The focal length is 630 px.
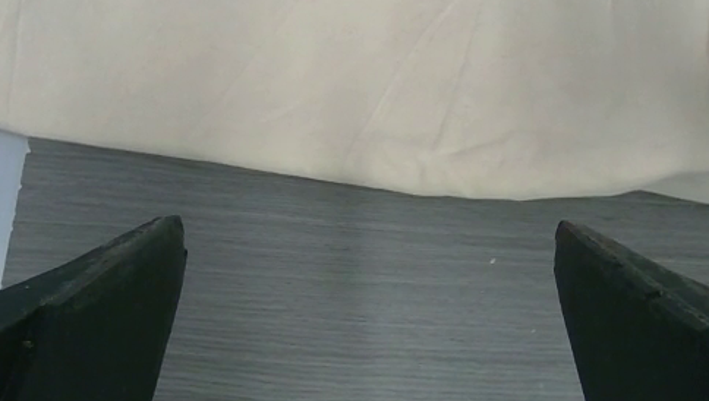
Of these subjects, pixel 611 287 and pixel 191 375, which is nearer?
pixel 611 287

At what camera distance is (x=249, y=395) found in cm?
34.7

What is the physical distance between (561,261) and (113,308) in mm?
94

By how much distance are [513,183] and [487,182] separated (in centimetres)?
1.4

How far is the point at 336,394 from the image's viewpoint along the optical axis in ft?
1.15

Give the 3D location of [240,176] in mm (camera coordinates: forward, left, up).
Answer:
(365, 65, 14)

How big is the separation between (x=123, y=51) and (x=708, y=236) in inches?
14.42

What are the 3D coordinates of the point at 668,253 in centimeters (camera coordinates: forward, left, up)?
(37.5, -18.9, -3.2)

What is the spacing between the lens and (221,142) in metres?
0.36

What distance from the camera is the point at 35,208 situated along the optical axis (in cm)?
35.3

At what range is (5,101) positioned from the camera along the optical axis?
35.9cm

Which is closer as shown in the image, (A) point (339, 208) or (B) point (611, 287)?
(B) point (611, 287)

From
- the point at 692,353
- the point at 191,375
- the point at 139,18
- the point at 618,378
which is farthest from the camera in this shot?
the point at 139,18

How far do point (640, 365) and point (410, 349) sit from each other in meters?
0.26

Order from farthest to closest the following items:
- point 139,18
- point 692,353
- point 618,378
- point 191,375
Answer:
point 139,18, point 191,375, point 618,378, point 692,353

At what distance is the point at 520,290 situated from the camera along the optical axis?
365 mm

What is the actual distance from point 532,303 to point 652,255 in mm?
81

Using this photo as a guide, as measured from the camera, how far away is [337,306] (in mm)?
357

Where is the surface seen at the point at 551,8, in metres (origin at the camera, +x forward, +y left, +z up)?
(0.357, -0.115, 0.112)

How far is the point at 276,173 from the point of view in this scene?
1.202 ft

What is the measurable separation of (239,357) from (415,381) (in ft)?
0.32

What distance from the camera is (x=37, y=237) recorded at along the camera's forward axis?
1.152 ft

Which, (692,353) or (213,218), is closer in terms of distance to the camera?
(692,353)
